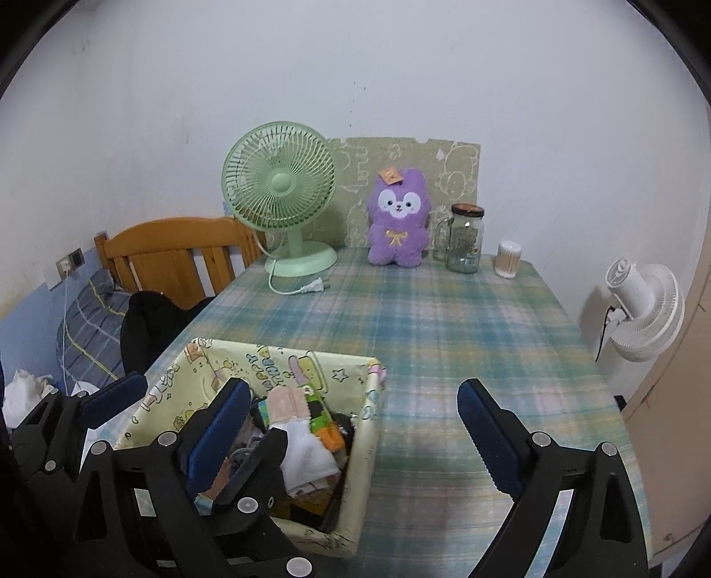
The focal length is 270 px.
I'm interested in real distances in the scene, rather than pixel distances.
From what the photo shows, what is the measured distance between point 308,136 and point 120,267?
3.564 ft

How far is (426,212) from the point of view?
21.95 inches

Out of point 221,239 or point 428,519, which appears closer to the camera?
point 428,519

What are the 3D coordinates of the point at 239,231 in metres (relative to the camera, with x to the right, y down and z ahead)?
(-0.317, -0.207, 0.699)

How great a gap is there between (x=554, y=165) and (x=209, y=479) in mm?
786

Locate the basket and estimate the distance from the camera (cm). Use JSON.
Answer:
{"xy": [369, 414], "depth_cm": 18.0}

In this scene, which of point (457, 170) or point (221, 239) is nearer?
point (457, 170)

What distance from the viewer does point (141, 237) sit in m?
0.775

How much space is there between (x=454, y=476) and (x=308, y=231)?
64.5cm

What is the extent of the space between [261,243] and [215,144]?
0.327 meters

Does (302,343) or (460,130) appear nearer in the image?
(302,343)

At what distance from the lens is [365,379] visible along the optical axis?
23.1 centimetres

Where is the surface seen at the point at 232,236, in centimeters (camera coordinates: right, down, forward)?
(-34.4, -19.8, 71.1)

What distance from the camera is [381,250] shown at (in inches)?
22.77

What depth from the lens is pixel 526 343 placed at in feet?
1.180

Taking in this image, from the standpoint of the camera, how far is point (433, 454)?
238 mm

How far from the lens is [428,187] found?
58.3 centimetres

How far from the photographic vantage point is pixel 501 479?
0.219 feet
